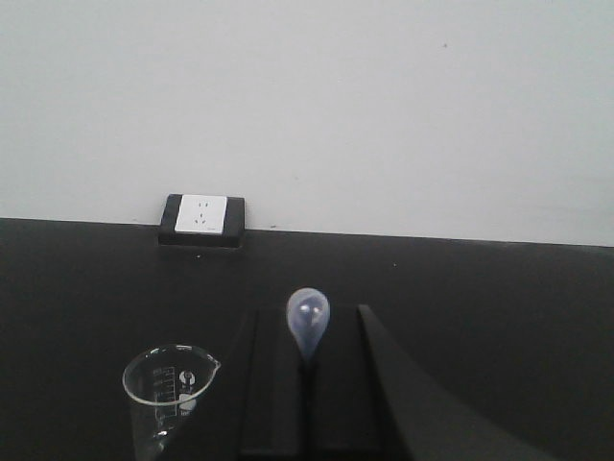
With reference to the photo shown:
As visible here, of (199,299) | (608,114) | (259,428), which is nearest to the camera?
(259,428)

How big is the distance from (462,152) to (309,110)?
0.296 metres

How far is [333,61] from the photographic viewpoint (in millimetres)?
824

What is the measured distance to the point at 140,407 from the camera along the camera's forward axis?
37.6 cm

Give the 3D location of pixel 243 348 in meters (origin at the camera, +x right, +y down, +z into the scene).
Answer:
(-0.013, 0.028, 0.100)

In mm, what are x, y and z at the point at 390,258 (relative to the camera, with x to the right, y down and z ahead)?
(150, 77, 842)

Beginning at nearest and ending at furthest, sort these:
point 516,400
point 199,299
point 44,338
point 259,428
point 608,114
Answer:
point 259,428, point 516,400, point 44,338, point 199,299, point 608,114

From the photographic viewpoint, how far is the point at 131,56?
82.0cm

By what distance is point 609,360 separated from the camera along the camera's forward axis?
60.2cm

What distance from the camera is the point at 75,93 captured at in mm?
842

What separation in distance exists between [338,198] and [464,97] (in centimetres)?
29.2

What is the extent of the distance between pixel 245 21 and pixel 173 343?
0.535 meters

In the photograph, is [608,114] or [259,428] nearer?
[259,428]

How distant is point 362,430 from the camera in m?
0.078

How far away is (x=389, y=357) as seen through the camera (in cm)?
9.3

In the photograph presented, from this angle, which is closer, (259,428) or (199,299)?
(259,428)

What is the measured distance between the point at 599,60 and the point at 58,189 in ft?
3.315

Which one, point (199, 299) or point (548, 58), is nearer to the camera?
point (199, 299)

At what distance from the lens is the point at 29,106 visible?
0.850m

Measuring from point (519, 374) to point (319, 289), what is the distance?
11.50 inches

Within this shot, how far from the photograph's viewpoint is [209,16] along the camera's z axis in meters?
0.798

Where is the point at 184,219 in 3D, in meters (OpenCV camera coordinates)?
(-0.223, 0.007, 0.864)

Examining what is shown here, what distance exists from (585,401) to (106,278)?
65.7cm
